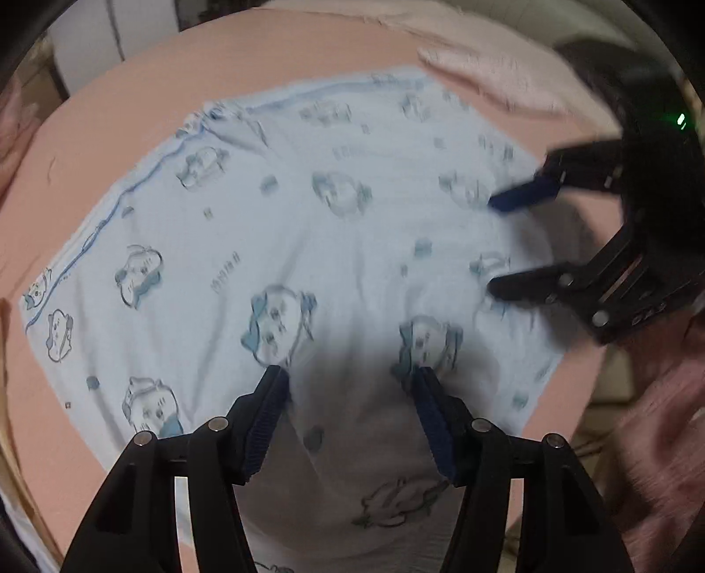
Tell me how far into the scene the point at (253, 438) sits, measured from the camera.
The depth is 2.9 inches.
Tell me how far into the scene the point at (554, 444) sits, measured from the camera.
The depth is 2.2 inches.
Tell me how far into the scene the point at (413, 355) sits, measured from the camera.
The depth is 4.6 inches.
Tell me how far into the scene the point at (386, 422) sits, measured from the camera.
The depth is 4.3 inches.
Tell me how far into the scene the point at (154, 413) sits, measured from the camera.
The depth is 4.0 inches.
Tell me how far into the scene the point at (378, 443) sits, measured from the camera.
The depth is 4.2 inches.
